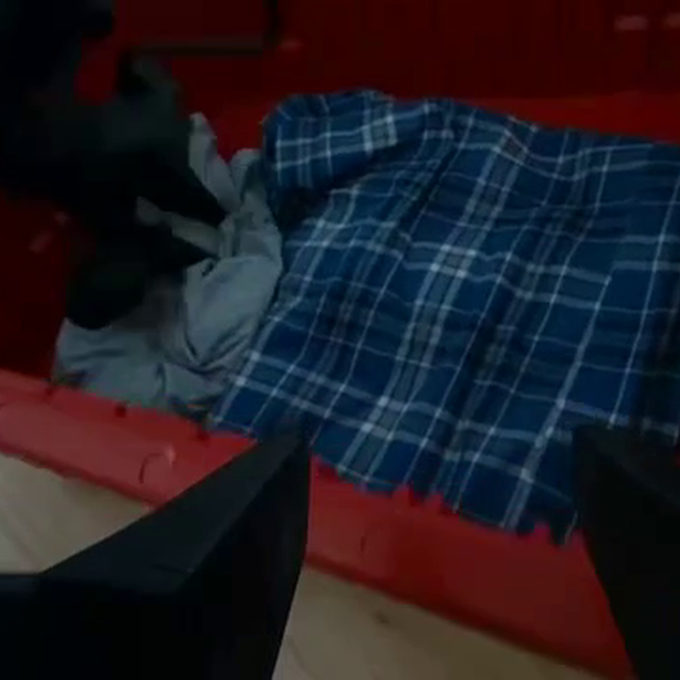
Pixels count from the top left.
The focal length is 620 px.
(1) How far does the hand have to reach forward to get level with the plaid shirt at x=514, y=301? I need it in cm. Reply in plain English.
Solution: The axial distance from the jaws to the plaid shirt at x=514, y=301 is 24.8 cm.
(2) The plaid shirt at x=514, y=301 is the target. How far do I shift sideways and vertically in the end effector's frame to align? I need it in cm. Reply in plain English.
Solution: To center the plaid shirt at x=514, y=301 on the tool axis, the gripper moves 6.5 cm right and 4.8 cm down.
